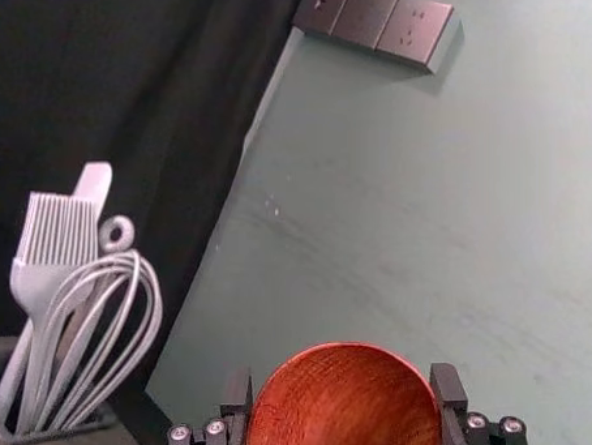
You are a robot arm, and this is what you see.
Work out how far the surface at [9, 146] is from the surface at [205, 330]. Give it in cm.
43.4 centimeters
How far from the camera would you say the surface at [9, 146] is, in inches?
29.0 inches
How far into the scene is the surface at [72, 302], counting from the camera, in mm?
232 millimeters
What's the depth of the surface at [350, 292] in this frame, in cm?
76.7 centimeters
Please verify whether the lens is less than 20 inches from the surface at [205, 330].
no
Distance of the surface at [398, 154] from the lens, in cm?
74.2 centimeters
